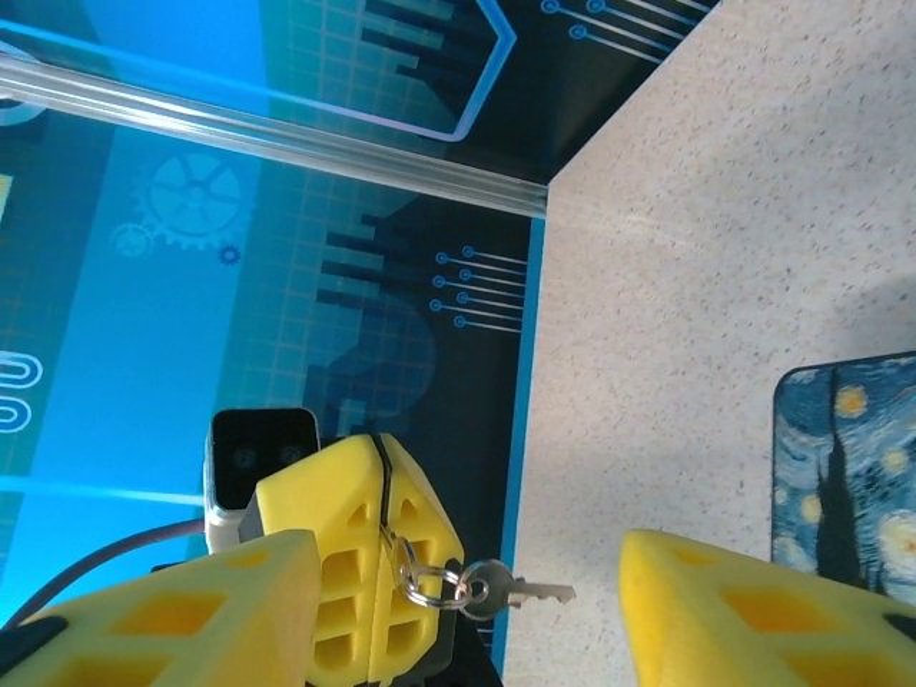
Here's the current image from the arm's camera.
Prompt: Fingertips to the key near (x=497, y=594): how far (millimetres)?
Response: approx. 65 millimetres

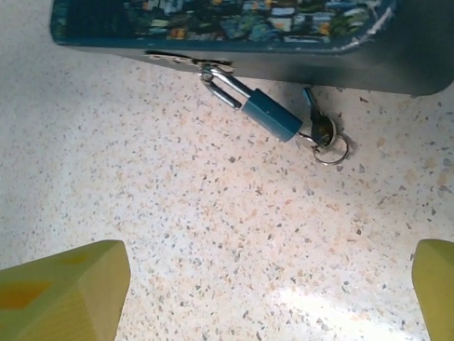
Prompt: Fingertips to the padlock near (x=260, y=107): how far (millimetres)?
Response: approx. 77 millimetres

